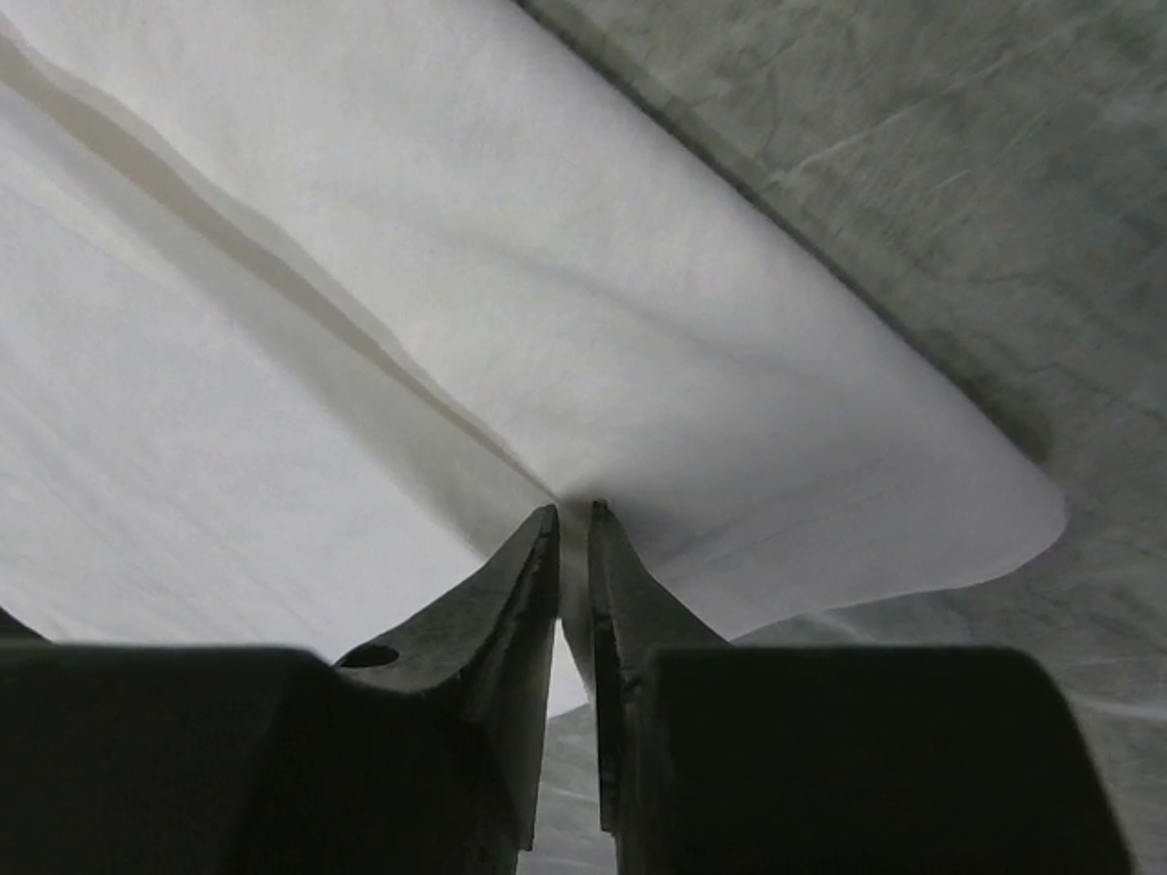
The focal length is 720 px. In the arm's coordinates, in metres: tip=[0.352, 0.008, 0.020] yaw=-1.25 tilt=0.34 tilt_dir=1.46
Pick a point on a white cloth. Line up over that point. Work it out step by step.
White cloth: at (367, 287)
Going straight down, the gripper lands at: (580, 507)
Offset right in the picture ≈ -0.041 m
Offset up in the picture ≈ 0.045 m
Picture right, in the arm's axes = (cos(yaw), sin(yaw)) = (cos(-1.25), sin(-1.25)) = (0.315, -0.949)
Picture up, in the arm's axes = (-sin(yaw), cos(yaw)) = (0.949, 0.315)
Move = offset right × picture right + offset up × picture up = -0.041 × (0.315, -0.949) + 0.045 × (0.949, 0.315) = (0.030, 0.053) m
Target = tip + move = (0.352, 0.008) + (0.030, 0.053) = (0.382, 0.061) m
Length of the move = √(0.030² + 0.053²) = 0.061 m
Lined up already (within 0.02 m)? 0.061 ≥ 0.02, so no
